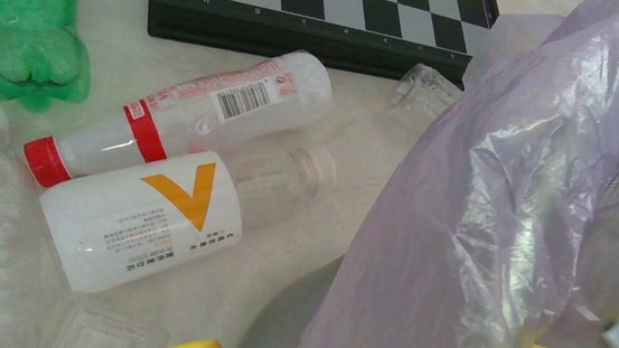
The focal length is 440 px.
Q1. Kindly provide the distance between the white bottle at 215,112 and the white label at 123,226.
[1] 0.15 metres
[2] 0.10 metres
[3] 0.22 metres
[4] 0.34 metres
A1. 2

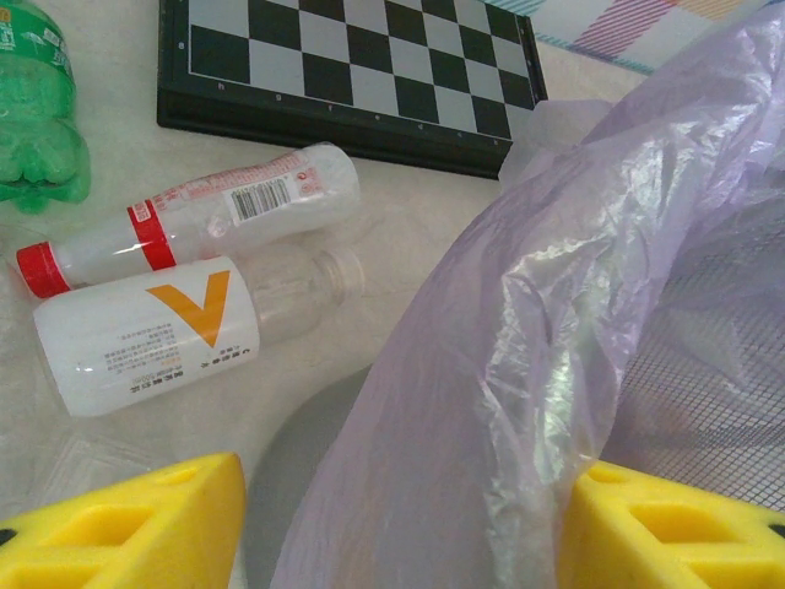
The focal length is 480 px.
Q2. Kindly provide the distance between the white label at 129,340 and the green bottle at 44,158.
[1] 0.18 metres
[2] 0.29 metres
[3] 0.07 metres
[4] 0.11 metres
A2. 4

